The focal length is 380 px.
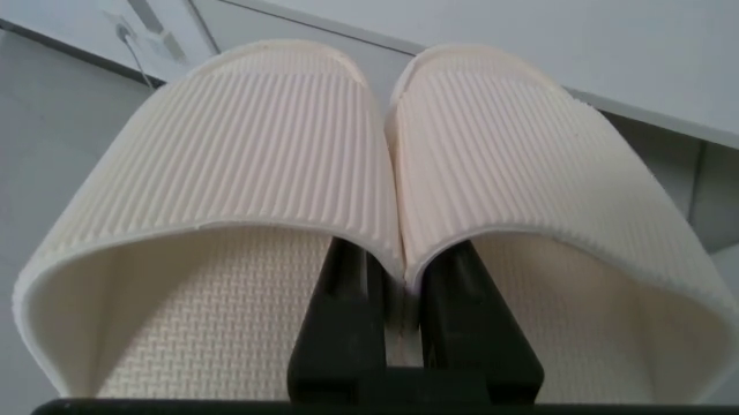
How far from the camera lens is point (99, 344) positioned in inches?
5.53

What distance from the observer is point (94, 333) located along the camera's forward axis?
143mm

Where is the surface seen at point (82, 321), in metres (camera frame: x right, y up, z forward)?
(-0.106, -0.043, 0.138)

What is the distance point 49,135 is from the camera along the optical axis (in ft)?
5.142

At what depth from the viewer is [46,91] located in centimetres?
162.2

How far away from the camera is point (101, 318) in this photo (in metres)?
0.140

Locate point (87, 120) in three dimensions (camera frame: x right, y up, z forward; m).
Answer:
(-1.167, 0.354, 1.556)

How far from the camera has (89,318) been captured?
13.9 cm

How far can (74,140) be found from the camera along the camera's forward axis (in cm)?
153.7

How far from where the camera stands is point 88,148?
1.534 metres

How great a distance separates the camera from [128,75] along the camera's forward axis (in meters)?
1.417
